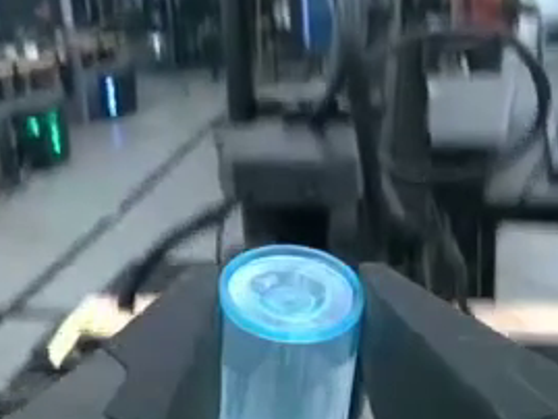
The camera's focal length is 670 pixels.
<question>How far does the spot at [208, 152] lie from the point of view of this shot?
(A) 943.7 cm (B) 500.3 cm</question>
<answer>B</answer>
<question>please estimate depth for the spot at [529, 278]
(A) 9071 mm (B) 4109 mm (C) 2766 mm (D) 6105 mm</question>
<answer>C</answer>
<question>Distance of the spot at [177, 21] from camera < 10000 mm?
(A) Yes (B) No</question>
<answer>A</answer>
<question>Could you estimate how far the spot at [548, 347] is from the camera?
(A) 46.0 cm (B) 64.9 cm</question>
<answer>B</answer>
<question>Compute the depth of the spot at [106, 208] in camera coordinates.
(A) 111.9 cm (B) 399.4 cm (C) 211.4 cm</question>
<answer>B</answer>
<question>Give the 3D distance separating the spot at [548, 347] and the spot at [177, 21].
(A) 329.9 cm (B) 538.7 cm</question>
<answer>B</answer>
